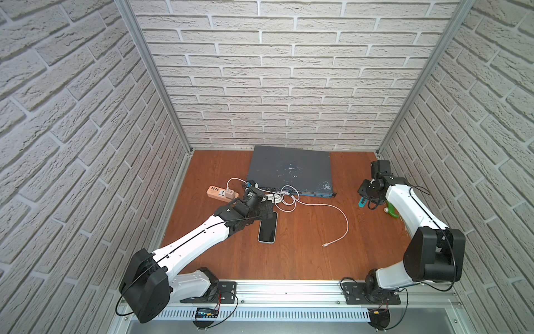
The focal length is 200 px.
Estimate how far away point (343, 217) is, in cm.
95.9
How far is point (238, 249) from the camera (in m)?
0.862
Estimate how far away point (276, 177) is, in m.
1.054
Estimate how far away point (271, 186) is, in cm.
100.8
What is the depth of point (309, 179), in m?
1.043
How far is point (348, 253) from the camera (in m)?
0.858
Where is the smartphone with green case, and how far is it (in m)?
(267, 232), 1.085 m
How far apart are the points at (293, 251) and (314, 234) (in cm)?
12.4
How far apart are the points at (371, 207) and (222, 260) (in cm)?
73.7
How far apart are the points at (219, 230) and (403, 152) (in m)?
1.008
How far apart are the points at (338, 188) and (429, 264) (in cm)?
63.3
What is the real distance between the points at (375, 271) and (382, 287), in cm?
5.0
